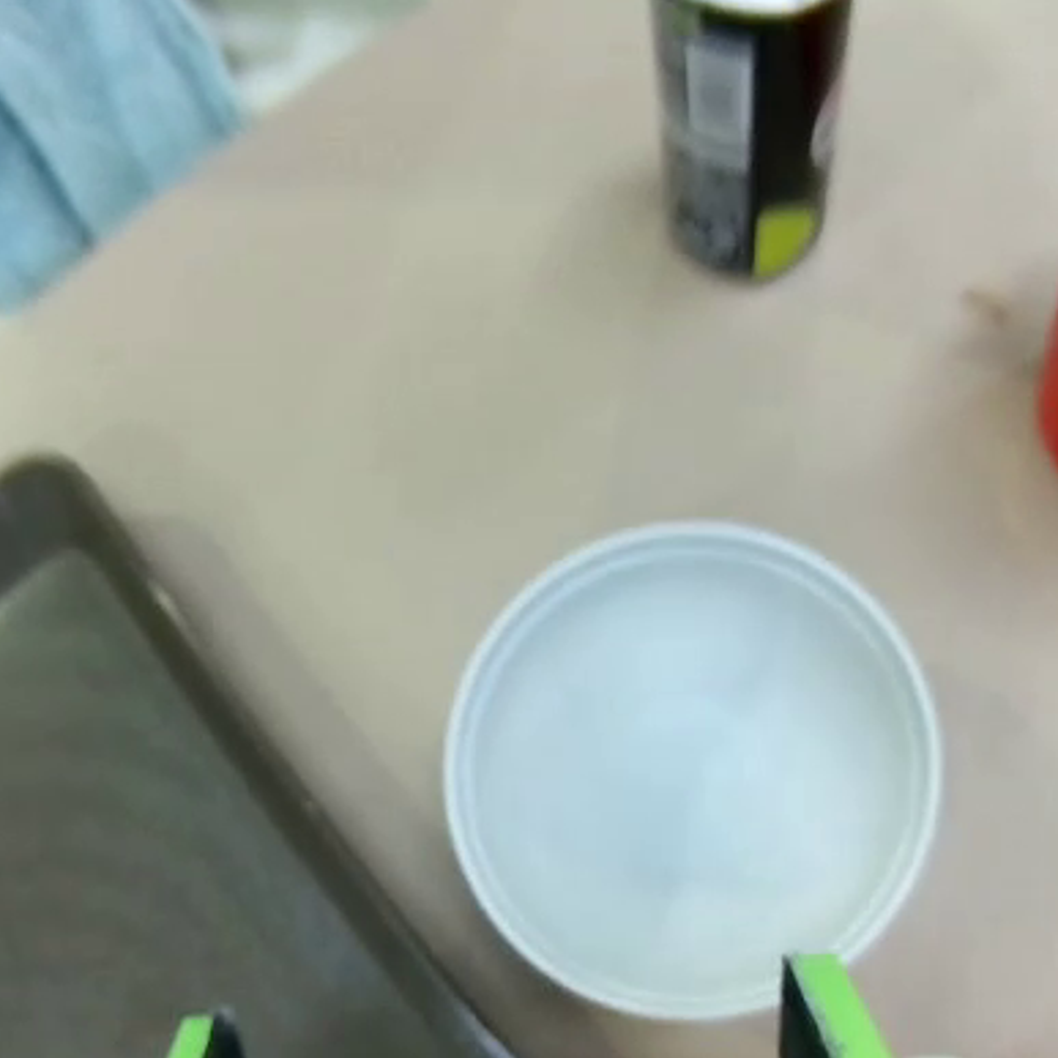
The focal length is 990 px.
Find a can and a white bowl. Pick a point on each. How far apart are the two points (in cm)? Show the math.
Can: at (753, 23), depth ≈ 18.7 cm
White bowl: at (698, 775), depth ≈ 25.9 cm
Gap in the image plane ≈ 17.5 cm
Depth gap = 25.9 − 18.7 = 7.2 cm
Straight-line distance = √(gap in the image plane² + depth gap²) = √(17.5² + 7.2²) = 18.9 cm
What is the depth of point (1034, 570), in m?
0.26
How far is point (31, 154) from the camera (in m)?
0.40
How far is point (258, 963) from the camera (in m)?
0.26
